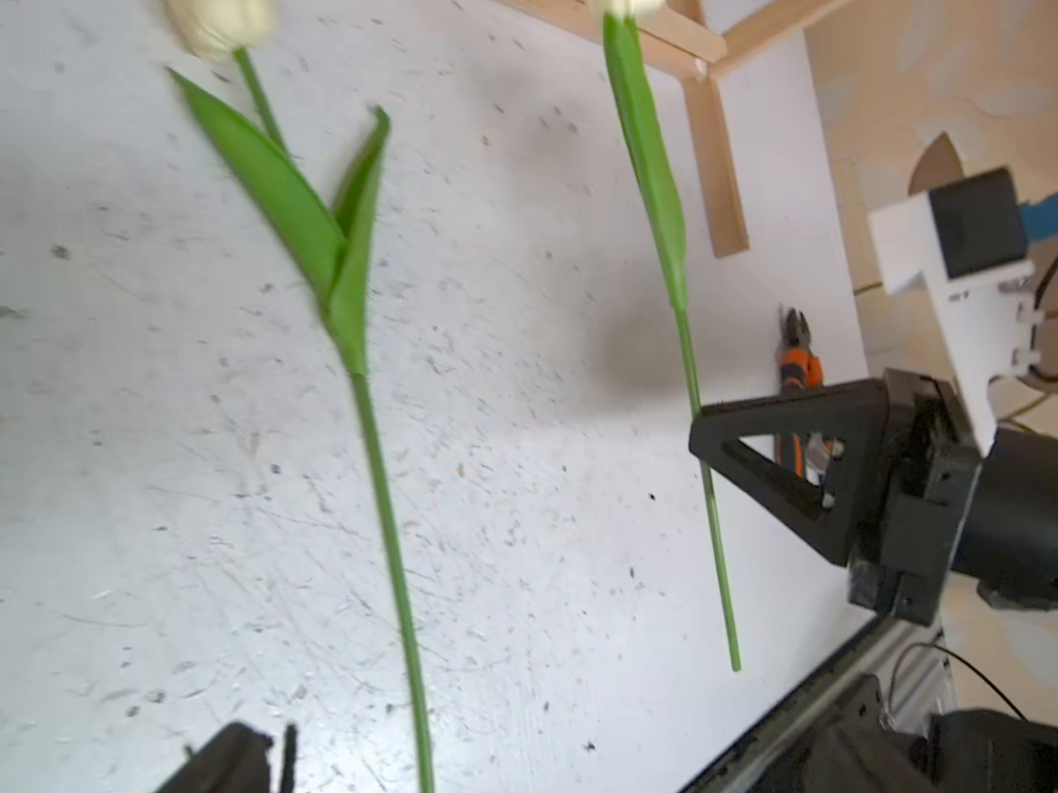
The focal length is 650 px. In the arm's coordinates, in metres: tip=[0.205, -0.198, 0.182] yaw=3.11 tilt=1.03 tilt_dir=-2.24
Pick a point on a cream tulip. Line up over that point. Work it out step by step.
Cream tulip: at (217, 1)
Spot straight below the gripper: (181, 667)
Error right in the image ≈ -0.030 m (measured in the arm's xy plane; from this camera angle, the point appears right of the landing spot)
Error up in the image ≈ 0.210 m
Image right, in the arm's axes = (cos(yaw), sin(yaw)) = (cos(3.11), sin(3.11)) = (-1.000, 0.032)
Image up, in the arm's axes = (-sin(yaw), cos(yaw)) = (-0.032, -1.000)
Move = error right × image right + error up × image up = -0.030 × (-1.000, 0.032) + 0.210 × (-0.032, -1.000) = (0.023, -0.211) m
Goal = tip + move = (0.205, -0.198) + (0.023, -0.211) = (0.228, -0.409) m
Distance to move = √(0.023² + (-0.211)²) = 0.212 m
Lined up already (within 0.02 m)? 0.212 ≥ 0.02, so no
